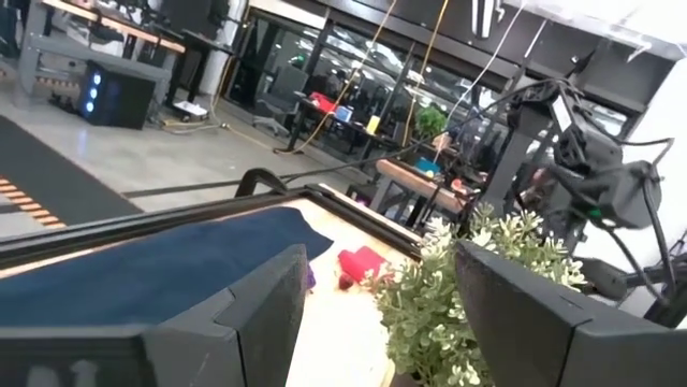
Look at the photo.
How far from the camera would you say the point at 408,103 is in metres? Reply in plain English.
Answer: In this image, the depth of the point at 408,103 is roughly 4.43 meters.
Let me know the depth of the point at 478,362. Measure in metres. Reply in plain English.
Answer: The range from the camera to the point at 478,362 is 0.22 meters.
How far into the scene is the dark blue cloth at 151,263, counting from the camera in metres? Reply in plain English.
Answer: In camera coordinates, the dark blue cloth at 151,263 has a depth of 0.37 meters.
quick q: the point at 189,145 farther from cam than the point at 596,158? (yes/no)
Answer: Yes
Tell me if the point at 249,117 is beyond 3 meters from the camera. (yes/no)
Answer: Yes
